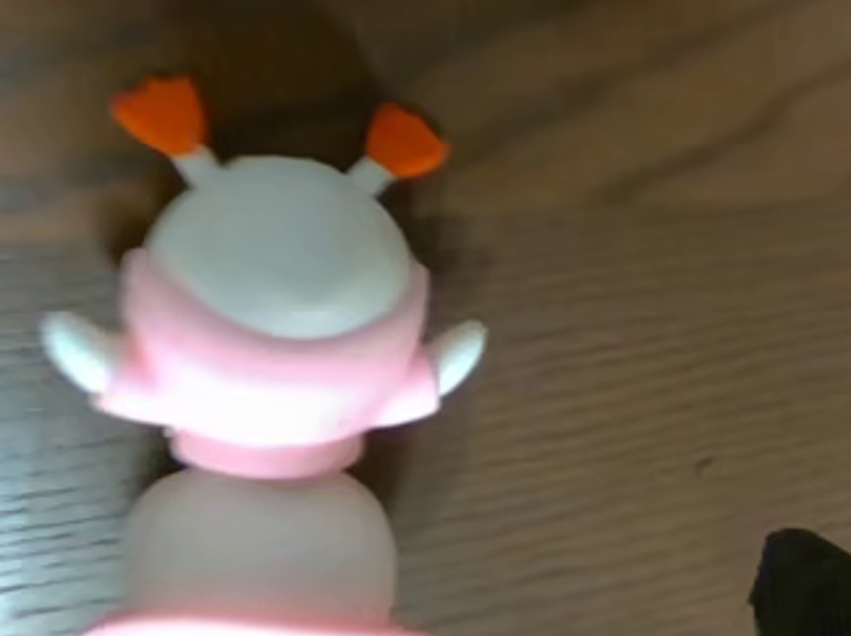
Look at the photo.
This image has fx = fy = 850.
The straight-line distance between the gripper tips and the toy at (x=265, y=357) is 1.9 inches.
